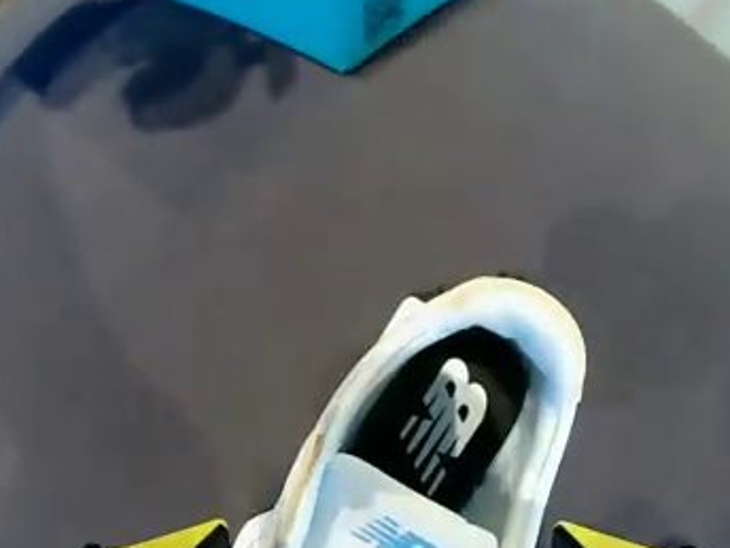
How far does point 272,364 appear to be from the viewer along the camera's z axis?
9.43 inches

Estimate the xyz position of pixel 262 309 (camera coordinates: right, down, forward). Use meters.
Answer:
(-0.058, 0.019, 0.249)

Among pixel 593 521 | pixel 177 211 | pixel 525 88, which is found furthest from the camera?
pixel 525 88

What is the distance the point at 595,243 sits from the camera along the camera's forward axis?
255mm

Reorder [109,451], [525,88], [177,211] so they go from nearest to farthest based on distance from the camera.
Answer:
[109,451] → [177,211] → [525,88]

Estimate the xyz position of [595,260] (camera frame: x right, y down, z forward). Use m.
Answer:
(0.141, -0.014, 0.251)

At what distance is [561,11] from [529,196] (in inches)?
8.23

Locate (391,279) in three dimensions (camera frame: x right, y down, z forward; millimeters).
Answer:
(15, 3, 251)

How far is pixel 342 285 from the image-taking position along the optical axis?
251 mm

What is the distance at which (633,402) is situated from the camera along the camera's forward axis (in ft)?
0.737

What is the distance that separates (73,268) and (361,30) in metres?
0.248

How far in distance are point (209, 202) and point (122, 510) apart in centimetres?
19.9

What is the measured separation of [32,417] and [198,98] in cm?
25.3

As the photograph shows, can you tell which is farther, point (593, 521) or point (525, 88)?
point (525, 88)

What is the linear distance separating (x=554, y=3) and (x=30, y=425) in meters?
0.532

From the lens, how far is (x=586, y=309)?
24.2 cm

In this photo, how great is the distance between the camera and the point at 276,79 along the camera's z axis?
11.77 inches

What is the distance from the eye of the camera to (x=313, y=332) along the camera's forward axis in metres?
0.244

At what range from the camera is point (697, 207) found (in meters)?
0.263

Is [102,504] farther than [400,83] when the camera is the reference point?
No

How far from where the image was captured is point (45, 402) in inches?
9.39

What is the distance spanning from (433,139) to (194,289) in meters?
0.175
